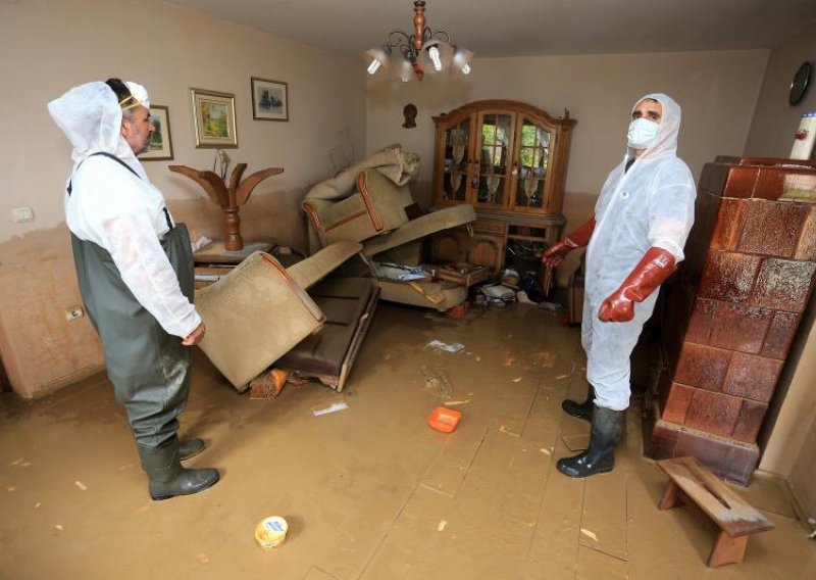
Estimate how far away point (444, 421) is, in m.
2.30
